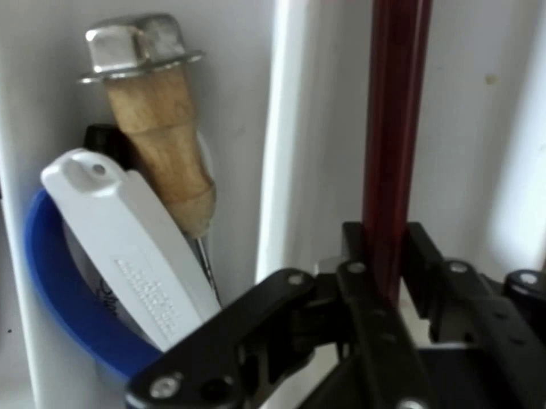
Based on this photo, what's the distance between the spatula located at 397,114 and the white handle located at 136,250?
a) 20.6 centimeters
b) 10.3 centimeters
c) 41.3 centimeters
Answer: b)
Guess how far the white handle located at 136,250 is from the lens.
a) 15.4 centimeters
b) 3.4 centimeters
c) 7.2 centimeters
d) 33.0 centimeters
Answer: a)
If I'm looking through this camera, how far away is the spot at 434,159?
a) 8.8 centimeters
b) 12.4 centimeters
c) 24.8 centimeters
d) 17.5 centimeters
Answer: d)
Is the spatula located at 397,114 further away from the camera than the spot at 230,87?
a) No
b) Yes
Answer: a)
Which of the two, the spot at 495,295 or the spot at 511,91, is further from the camera?
a) the spot at 511,91
b) the spot at 495,295
Answer: a)
Is the spot at 540,366 more remote from the camera than the spot at 222,224?
a) No
b) Yes
Answer: a)
